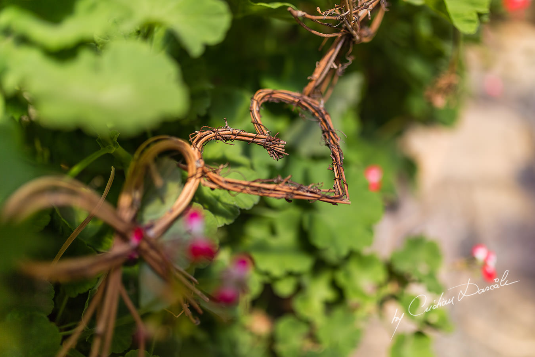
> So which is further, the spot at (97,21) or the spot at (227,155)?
spot at (227,155)
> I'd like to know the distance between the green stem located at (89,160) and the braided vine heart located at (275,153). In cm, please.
10.6
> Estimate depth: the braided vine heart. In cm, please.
22.4
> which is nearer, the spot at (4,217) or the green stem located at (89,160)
spot at (4,217)
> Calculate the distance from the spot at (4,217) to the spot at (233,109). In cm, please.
18.3
